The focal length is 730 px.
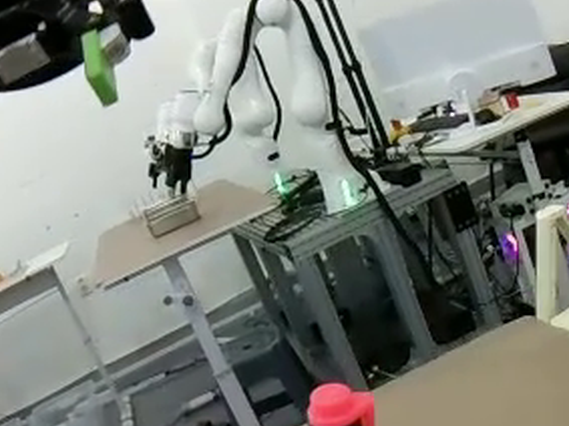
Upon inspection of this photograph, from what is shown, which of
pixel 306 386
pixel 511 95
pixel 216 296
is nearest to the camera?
pixel 306 386

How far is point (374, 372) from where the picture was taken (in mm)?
2472

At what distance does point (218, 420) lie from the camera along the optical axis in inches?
125.50

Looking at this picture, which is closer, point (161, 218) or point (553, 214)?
point (553, 214)

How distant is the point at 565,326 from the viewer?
1.146m

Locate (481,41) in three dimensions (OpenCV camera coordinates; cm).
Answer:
(67.7, -61.7, 246.1)

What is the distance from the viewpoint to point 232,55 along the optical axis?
7.605 feet

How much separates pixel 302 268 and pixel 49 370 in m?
2.219

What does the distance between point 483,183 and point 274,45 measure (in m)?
0.972

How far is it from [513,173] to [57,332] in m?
2.517

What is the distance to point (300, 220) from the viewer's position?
2.448 meters

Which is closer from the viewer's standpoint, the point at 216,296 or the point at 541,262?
the point at 541,262

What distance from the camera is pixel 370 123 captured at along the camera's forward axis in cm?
280.9

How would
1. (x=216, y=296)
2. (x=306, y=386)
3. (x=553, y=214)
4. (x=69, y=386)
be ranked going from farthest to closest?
(x=216, y=296) > (x=69, y=386) > (x=306, y=386) > (x=553, y=214)

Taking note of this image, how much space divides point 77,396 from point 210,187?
1609mm

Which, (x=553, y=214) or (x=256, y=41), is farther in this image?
(x=256, y=41)

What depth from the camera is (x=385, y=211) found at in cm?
227.1

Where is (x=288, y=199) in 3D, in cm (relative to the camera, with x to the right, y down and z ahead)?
(1.4, -4.9, 264.9)

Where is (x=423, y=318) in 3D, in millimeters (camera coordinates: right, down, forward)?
(487, 368, 2518)

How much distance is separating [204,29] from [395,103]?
1641 millimetres

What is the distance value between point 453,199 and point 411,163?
20.7cm

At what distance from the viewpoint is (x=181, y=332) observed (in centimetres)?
409.4

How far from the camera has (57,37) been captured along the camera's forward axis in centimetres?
38.3
